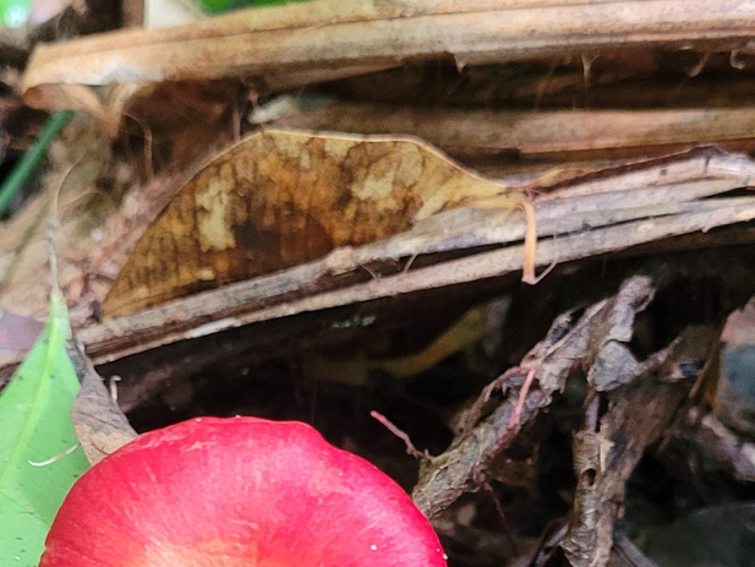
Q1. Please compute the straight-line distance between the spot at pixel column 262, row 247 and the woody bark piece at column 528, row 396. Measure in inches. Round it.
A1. I'd say 2 inches.

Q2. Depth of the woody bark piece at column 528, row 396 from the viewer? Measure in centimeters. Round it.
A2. I'd say 16 centimeters.

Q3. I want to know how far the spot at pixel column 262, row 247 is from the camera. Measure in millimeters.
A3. Close to 183 millimeters.

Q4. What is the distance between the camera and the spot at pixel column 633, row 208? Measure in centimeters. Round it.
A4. Looks like 17 centimeters.

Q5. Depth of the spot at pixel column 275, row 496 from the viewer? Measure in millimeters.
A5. Estimated at 134 millimeters.

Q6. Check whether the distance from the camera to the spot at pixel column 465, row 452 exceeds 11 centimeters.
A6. yes

